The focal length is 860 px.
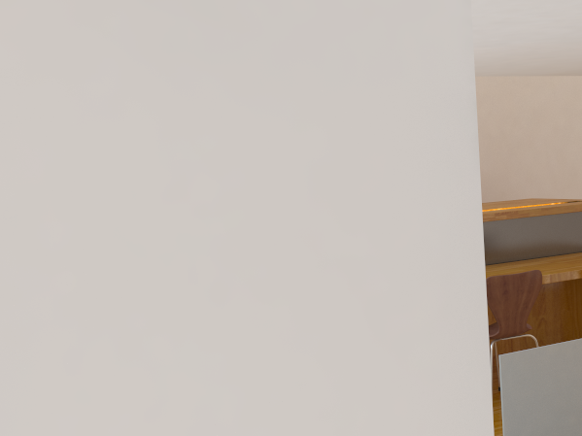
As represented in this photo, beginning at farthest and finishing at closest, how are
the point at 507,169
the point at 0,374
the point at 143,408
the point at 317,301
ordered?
the point at 507,169 > the point at 317,301 > the point at 143,408 > the point at 0,374

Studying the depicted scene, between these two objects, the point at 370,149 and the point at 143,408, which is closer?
the point at 143,408

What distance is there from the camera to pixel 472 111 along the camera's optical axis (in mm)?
707

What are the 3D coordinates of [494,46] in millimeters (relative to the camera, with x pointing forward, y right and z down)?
(1947, 455, -387)

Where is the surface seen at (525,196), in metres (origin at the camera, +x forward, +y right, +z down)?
(8.51, 2.26, -0.21)

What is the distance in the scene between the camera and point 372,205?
2.16 ft

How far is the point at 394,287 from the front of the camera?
26.4 inches

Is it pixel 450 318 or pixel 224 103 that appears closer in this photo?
pixel 224 103

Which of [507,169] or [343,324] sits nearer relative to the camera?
[343,324]

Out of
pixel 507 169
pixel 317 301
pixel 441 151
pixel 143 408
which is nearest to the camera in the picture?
pixel 143 408

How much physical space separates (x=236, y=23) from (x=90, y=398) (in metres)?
0.27

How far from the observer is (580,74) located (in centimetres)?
293

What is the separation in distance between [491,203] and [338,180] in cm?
574

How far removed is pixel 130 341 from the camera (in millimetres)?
562

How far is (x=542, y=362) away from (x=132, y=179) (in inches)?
99.7

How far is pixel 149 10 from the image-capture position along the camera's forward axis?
1.84ft

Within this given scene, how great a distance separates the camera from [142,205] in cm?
56

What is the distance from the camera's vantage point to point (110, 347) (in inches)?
21.8

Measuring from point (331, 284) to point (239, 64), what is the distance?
0.17 metres

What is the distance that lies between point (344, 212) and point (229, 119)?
116mm

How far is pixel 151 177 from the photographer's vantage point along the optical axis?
1.85ft

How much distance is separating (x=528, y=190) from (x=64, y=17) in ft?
27.3

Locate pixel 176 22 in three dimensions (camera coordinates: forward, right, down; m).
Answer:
(0.57, -0.08, -0.13)
